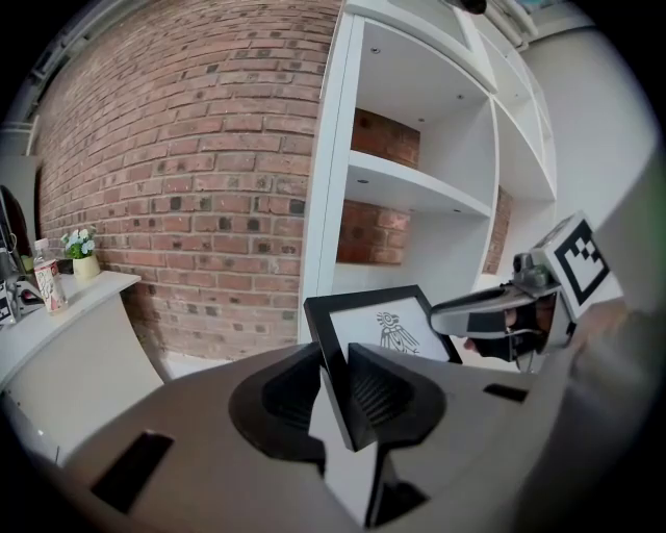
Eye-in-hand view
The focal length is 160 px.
Q: The point at (426, 382) vs the point at (237, 308): is the first one farther from the camera? (Y/N)
A: N
Q: What's the spatial distance between the point at (434, 150) and the point at (418, 321)? Tell me briefly.
A: Estimated: 41.3 centimetres.
Q: depth from camera for the point at (331, 321)
Tell me briefly.
A: 11.6 centimetres or so.
Q: Where along the depth axis is the point at (418, 321), counting from the camera? Answer in a sentence.
A: It's roughly 13.9 centimetres from the lens.
Q: Where along the depth axis is the point at (434, 150), counting from the camera? Answer in a sentence.
A: It's about 29.9 centimetres away.
Q: Say the depth of the point at (433, 213). Answer in a sentence.
A: The depth is 31.9 centimetres.
Q: Estimate the distance from the camera to the point at (369, 143). Answer in a sentence.
A: The depth is 40.3 centimetres.
Q: What's the as-the-crow-flies distance from the point at (331, 321) to the point at (426, 382)? Tell me briefly.
A: 7.8 centimetres
